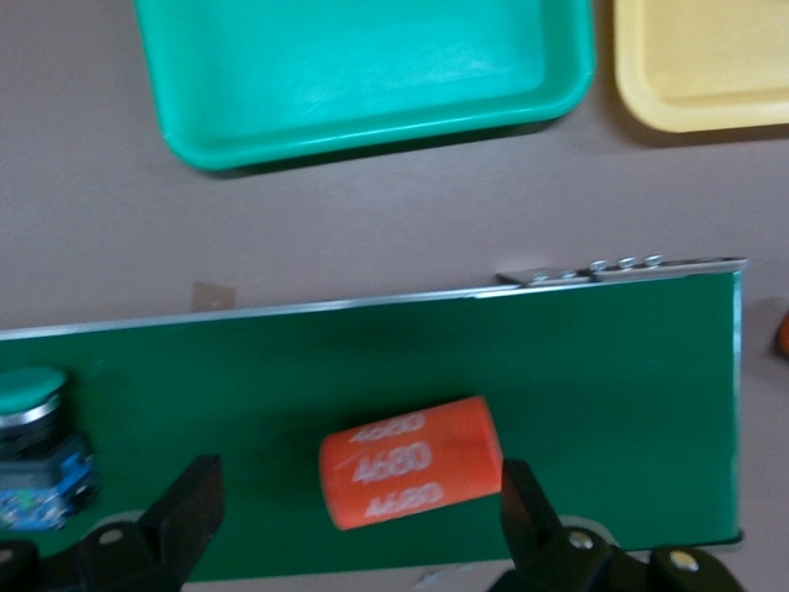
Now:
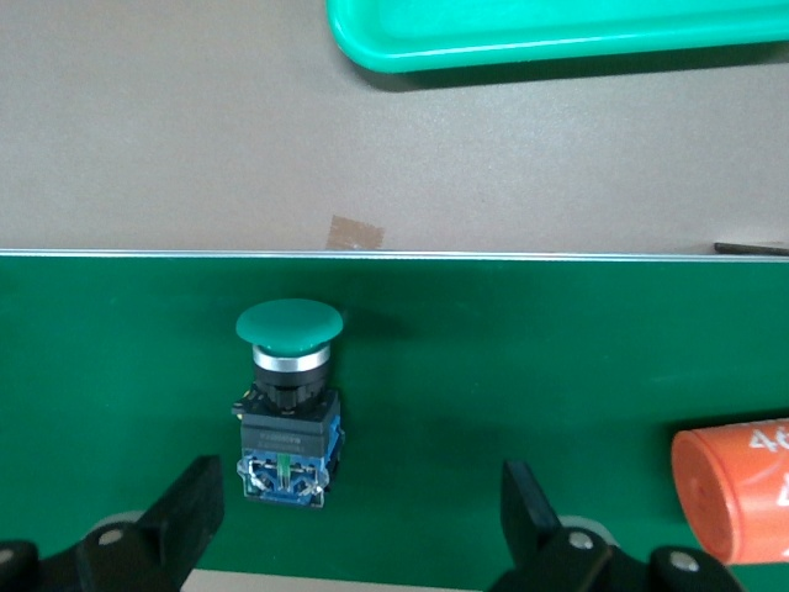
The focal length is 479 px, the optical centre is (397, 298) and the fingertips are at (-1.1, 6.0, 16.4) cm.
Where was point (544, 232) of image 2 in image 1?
[363, 278]
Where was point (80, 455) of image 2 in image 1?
out of view
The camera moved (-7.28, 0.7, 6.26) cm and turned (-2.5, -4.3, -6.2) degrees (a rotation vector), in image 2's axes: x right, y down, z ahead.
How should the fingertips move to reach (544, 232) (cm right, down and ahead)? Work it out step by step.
Same point in image 1: (363, 278)
Lens distortion: small
Corrected for the turn = (363, 278) rotated by (2.5, 4.3, 6.2) degrees = (402, 255)
Shift in x = 402 - 544 = -142 px
Pixels from centre = 402 - 397 = 5 px
Depth = (focal length * move right - pixels from centre * move ahead) / shift = (479 * (-7.28) - 5 * 6.26) / (-142) = (-3487.12 - 31.3) / (-142) = -3518.42 / (-142) = 24.8 cm
Right of the camera = (x - centre x) * depth / focal length = (544 - 397) * 24.8 / 479 = 7.6 cm
Down from the camera = (y - centre y) * depth / focal length = (232 - 298) * 24.8 / 479 = -3.4 cm
From the fingertips = (right, down, depth) - fingertips = (7.6, -3.4, 24.8) - (-1.1, 6.0, 16.4) = (8.7, -9.4, 8.4) cm
Between the fingers? no
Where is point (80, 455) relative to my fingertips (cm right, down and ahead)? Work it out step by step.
Same point in image 1: out of view, so can't triangulate
Depth by eye: about 22.0 cm
Right of the camera: about -14.8 cm
Down from the camera: about 7.3 cm
From the fingertips = (right, down, depth) - fingertips = (-14.8, 7.3, 22.0) - (-1.1, 6.0, 16.4) = (-13.7, 1.3, 5.6) cm
Between the fingers? no
